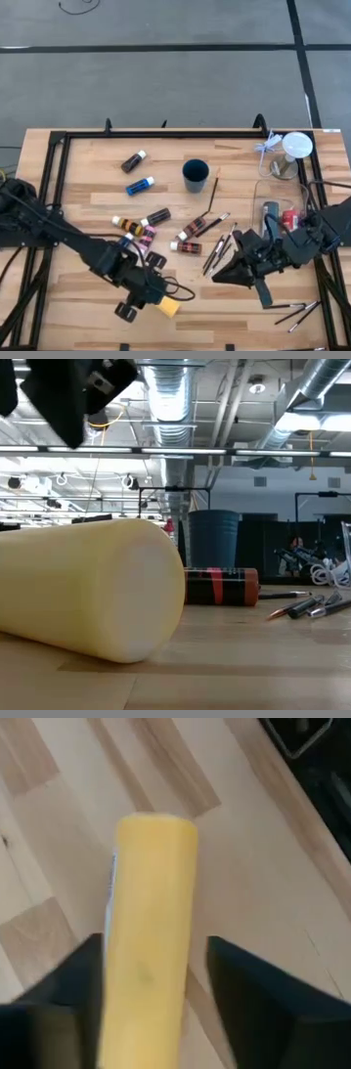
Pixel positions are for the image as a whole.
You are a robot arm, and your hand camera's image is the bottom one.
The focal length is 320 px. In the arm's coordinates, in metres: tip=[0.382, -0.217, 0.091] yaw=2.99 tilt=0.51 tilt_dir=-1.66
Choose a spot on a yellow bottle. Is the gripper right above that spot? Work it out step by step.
Yellow bottle: at (147, 927)
Spot straight below the gripper: (161, 950)
Gap right in the picture ≈ -0.007 m
Gap up in the picture ≈ 0.011 m
Picture right, in the arm's axes = (cos(yaw), sin(yaw)) = (cos(2.99), sin(2.99)) = (-0.989, 0.151)
Picture up, in the arm's axes = (-sin(yaw), cos(yaw)) = (-0.151, -0.989)
Move = gap right × picture right + gap up × picture up = -0.007 × (-0.989, 0.151) + 0.011 × (-0.151, -0.989) = (0.005, -0.012) m
Goal = tip + move = (0.382, -0.217) + (0.005, -0.012) = (0.387, -0.229) m
Distance to move = √(0.005² + (-0.012)²) = 0.013 m
Lined up (within 0.02 m)? 0.013 < 0.02, so yes
